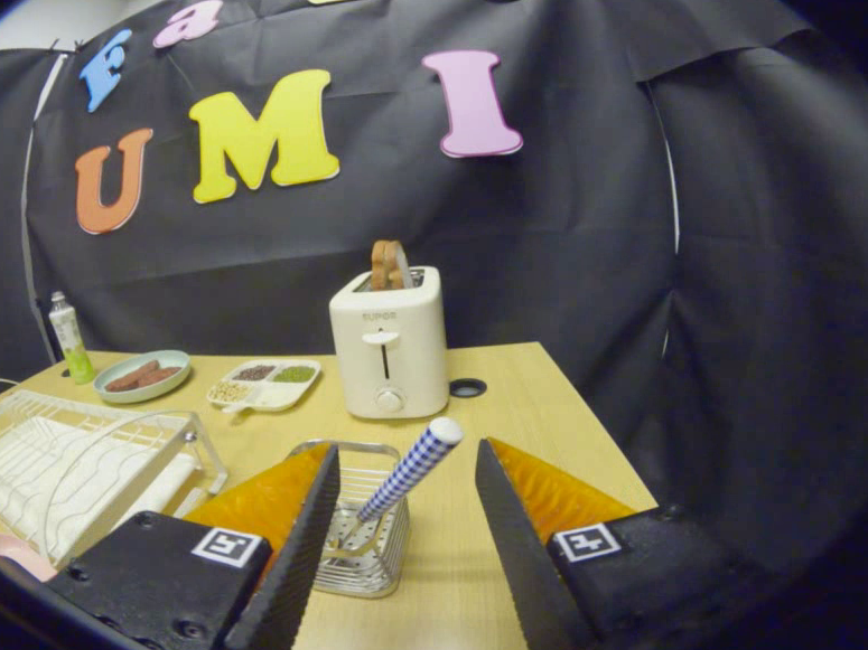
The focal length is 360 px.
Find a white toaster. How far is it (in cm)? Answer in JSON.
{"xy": [390, 335], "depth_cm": 36.2}
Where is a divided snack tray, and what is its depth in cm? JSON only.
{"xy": [250, 388], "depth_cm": 48.7}
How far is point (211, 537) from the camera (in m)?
0.061
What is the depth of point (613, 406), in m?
0.749
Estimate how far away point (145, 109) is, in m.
0.598
